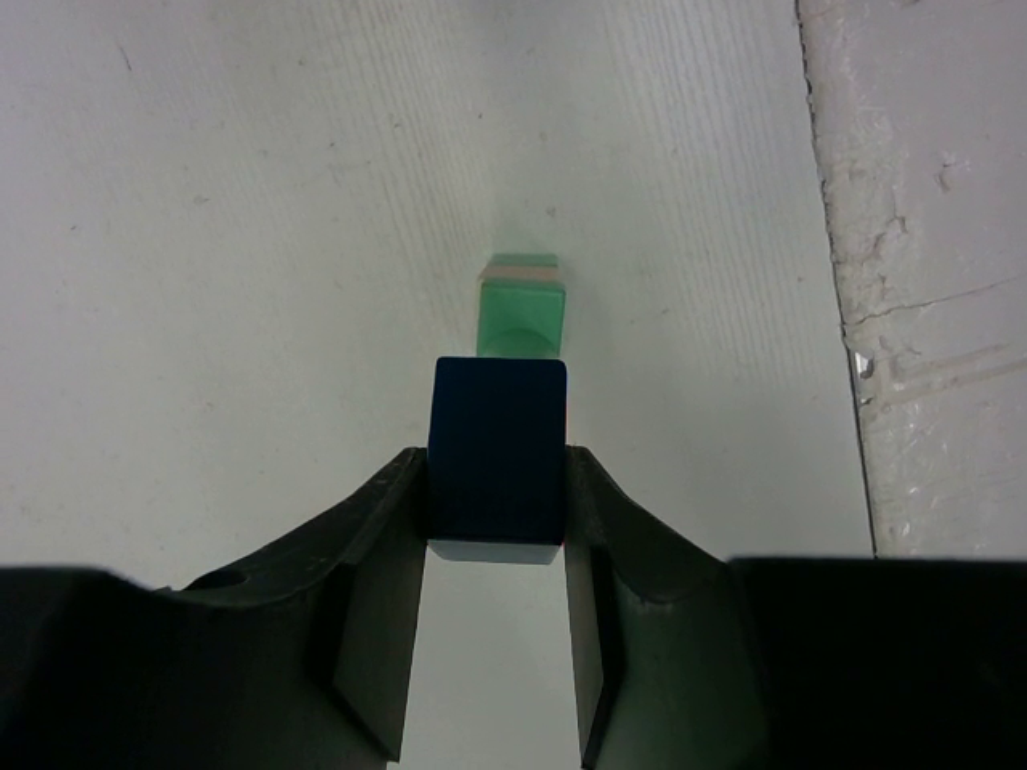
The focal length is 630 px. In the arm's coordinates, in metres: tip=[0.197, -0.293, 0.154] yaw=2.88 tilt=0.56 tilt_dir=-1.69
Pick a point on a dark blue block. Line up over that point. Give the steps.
Dark blue block: pixel (499, 441)
Where the gripper would land: (489, 493)
Error right in the image ~ 0.003 m
Error up in the image ~ 0.014 m
Image right, in the arm's axes = (cos(yaw), sin(yaw)) = (cos(2.88), sin(2.88)) = (-0.966, 0.259)
Image up, in the arm's axes = (-sin(yaw), cos(yaw)) = (-0.259, -0.966)
Move = error right * image right + error up * image up = 0.003 * (-0.966, 0.259) + 0.014 * (-0.259, -0.966) = (-0.007, -0.013) m
Goal = tip + move = (0.197, -0.293) + (-0.007, -0.013) = (0.190, -0.306) m
Distance to move = sqrt((-0.007)**2 + (-0.013)**2) = 0.015 m
Lined up to begin with (within 0.02 m)? 0.015 < 0.02, so yes
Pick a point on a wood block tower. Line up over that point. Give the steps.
Wood block tower: pixel (522, 313)
Where the gripper would land: (489, 493)
Error right in the image ~ 0.002 m
Error up in the image ~ 0.030 m
Image right, in the arm's axes = (cos(yaw), sin(yaw)) = (cos(2.88), sin(2.88)) = (-0.966, 0.259)
Image up, in the arm's axes = (-sin(yaw), cos(yaw)) = (-0.259, -0.966)
Move = error right * image right + error up * image up = 0.002 * (-0.966, 0.259) + 0.030 * (-0.259, -0.966) = (-0.010, -0.028) m
Goal = tip + move = (0.197, -0.293) + (-0.010, -0.028) = (0.187, -0.321) m
Distance to move = sqrt((-0.010)**2 + (-0.028)**2) = 0.030 m
Lined up to begin with (within 0.02 m)? 0.030 >= 0.02, so no
